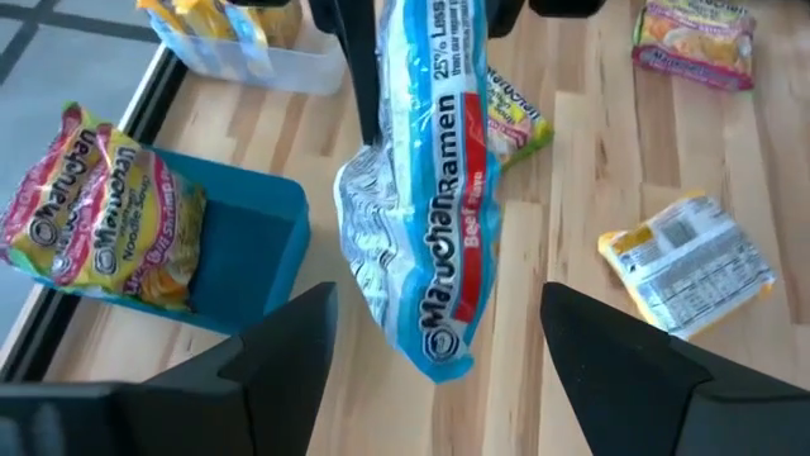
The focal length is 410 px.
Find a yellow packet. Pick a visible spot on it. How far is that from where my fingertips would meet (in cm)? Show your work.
Where the fingertips would meet: at (445, 303), depth ≈ 11.0 cm
Yellow packet: at (687, 261), depth ≈ 34.7 cm
Forward = object depth - fingertip depth = 34.7 - 11.0 = 23.7 cm
Right of the fingertips ≈ 22.9 cm
Down from the fingertips ≈ 0.7 cm
Total distance = √(forward² + right² + down²) = √(23.7² + 22.9² + 0.7²) = 33.0 cm
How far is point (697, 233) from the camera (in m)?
0.356
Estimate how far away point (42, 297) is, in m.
0.341
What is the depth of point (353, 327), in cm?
35.2
